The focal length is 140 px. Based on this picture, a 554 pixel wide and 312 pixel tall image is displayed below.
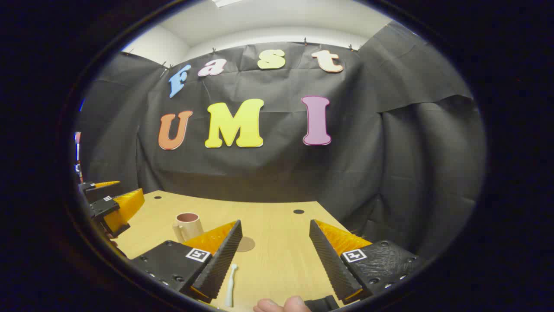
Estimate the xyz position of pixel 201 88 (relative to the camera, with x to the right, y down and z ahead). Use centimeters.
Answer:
(-58.4, -62.0, 80.2)

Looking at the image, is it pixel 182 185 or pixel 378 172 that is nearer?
pixel 378 172

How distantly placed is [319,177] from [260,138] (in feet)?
1.371

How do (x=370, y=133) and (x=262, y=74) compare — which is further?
(x=262, y=74)

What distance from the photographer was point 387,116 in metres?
0.609

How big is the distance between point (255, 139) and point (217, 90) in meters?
0.510

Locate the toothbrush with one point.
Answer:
(230, 285)

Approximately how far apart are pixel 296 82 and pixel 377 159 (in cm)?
73.6

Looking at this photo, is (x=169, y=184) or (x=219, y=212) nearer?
(x=219, y=212)

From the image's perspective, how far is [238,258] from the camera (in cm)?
29.3

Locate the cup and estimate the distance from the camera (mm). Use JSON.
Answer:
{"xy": [187, 225], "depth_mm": 294}

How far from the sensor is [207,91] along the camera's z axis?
0.797 m

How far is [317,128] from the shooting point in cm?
71.7

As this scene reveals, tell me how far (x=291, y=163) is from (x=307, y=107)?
374 mm

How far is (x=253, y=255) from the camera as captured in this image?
12.49 inches

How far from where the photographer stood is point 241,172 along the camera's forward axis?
770mm

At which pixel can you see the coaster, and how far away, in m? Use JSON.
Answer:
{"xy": [245, 244], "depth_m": 0.376}

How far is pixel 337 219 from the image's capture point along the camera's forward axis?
2.400ft

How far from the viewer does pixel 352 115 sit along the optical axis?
2.332 feet

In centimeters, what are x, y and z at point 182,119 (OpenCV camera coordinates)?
(-70.8, -33.9, 81.1)
